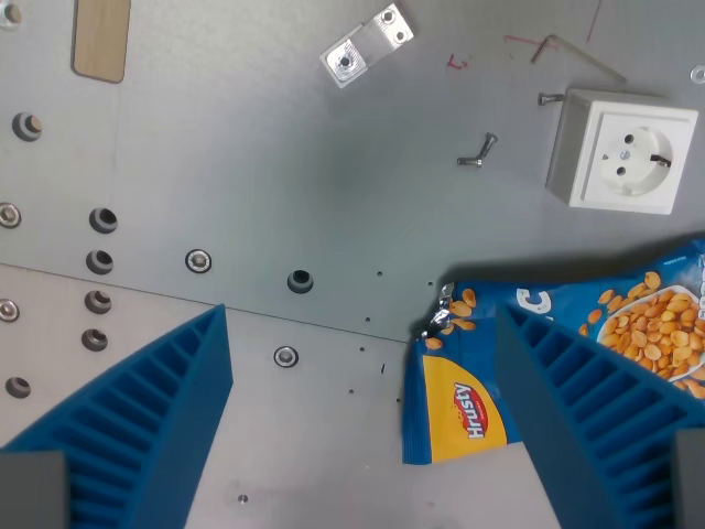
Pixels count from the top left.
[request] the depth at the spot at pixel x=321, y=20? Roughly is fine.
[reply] 44 cm
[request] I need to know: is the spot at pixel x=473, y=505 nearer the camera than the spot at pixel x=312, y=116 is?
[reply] no
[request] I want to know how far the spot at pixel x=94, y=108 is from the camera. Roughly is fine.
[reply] 46 cm
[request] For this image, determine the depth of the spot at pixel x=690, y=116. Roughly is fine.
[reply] 42 cm
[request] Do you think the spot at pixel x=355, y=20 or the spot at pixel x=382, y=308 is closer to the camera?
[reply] the spot at pixel x=355, y=20
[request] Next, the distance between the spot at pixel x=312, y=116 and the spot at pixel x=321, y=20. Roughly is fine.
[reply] 6 cm
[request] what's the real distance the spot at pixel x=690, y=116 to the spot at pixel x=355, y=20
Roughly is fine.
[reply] 22 cm
